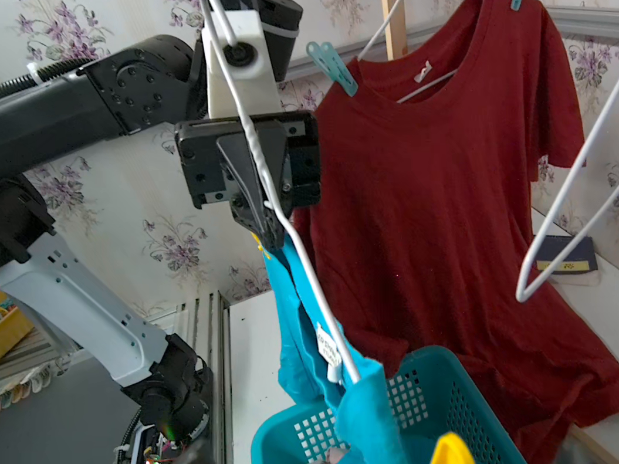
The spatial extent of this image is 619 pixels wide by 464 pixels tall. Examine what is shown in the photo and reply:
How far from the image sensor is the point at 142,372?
55.3cm

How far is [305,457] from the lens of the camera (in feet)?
1.636

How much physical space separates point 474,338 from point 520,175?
23.6cm

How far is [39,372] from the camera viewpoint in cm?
82.8

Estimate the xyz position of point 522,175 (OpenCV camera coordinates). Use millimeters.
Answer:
(320, -79, 546)

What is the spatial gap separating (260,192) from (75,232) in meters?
0.681

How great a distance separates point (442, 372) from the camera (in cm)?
48.4

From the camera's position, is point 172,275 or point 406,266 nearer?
point 406,266

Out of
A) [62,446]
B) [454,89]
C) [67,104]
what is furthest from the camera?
[62,446]

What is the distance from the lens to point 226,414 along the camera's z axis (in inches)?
26.08

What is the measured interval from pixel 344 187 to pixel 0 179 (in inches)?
12.16

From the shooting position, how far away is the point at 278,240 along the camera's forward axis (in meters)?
0.252

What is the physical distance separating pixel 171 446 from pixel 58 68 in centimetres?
48.6

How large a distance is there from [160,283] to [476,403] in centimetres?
69.4

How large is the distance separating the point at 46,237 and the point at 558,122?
67.8 centimetres

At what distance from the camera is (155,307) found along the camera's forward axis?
0.921 meters

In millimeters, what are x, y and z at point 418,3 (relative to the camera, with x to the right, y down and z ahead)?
(212, -408, 736)

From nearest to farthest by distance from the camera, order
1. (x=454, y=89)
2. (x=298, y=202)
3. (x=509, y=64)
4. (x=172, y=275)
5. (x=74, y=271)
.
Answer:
(x=298, y=202), (x=454, y=89), (x=509, y=64), (x=74, y=271), (x=172, y=275)

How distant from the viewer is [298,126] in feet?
1.013

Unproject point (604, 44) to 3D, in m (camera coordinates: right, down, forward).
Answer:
(0.480, -0.286, 0.574)

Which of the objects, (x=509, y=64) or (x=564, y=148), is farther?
(x=564, y=148)

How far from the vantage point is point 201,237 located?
868 millimetres

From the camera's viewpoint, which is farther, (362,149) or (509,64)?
(509,64)
